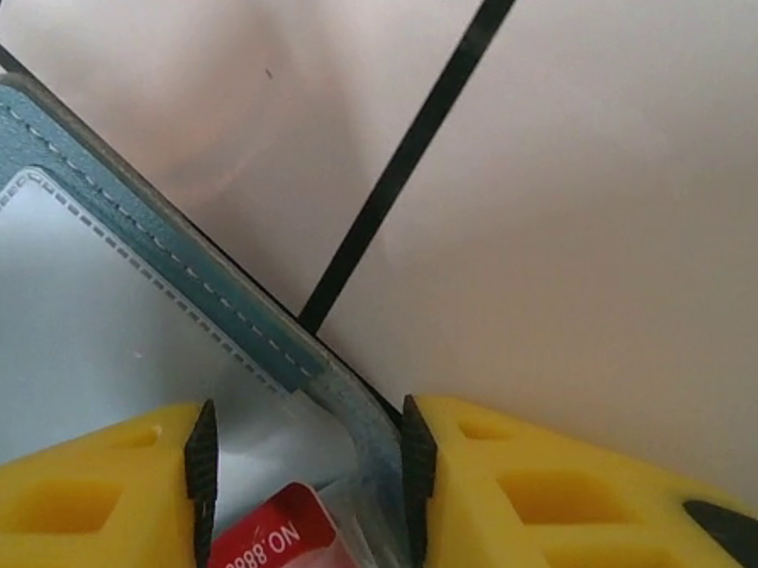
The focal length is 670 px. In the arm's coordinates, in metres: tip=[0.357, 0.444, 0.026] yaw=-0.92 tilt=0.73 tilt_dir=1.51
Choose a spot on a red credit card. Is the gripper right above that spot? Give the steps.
Red credit card: pixel (284, 545)
Where the gripper would land: (329, 422)
Gap right in the image ~ -0.004 m
Gap up in the image ~ -0.016 m
Image right, in the arm's axes = (cos(yaw), sin(yaw)) = (cos(-0.92), sin(-0.92)) = (0.606, -0.796)
Image up, in the arm's axes = (-sin(yaw), cos(yaw)) = (0.796, 0.606)
Move = gap right * image right + gap up * image up = -0.004 * (0.606, -0.796) + (-0.016) * (0.796, 0.606) = (-0.015, -0.007) m
Target = tip + move = (0.357, 0.444) + (-0.015, -0.007) = (0.342, 0.437) m
Length of the move = sqrt((-0.015)**2 + (-0.007)**2) = 0.017 m
Lined up (within 0.02 m)? 0.017 < 0.02, so yes
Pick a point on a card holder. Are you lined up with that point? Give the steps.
Card holder: pixel (31, 300)
Where the gripper would land: (329, 422)
Gap right in the image ~ -0.039 m
Gap up in the image ~ 0.017 m
Image right, in the arm's axes = (cos(yaw), sin(yaw)) = (cos(-0.92), sin(-0.92)) = (0.606, -0.796)
Image up, in the arm's axes = (-sin(yaw), cos(yaw)) = (0.796, 0.606)
Move = gap right * image right + gap up * image up = -0.039 * (0.606, -0.796) + 0.017 * (0.796, 0.606) = (-0.010, 0.041) m
Target = tip + move = (0.357, 0.444) + (-0.010, 0.041) = (0.347, 0.485) m
Length of the move = sqrt((-0.010)**2 + 0.041**2) = 0.042 m
Lined up (within 0.02 m)? 0.042 >= 0.02, so no
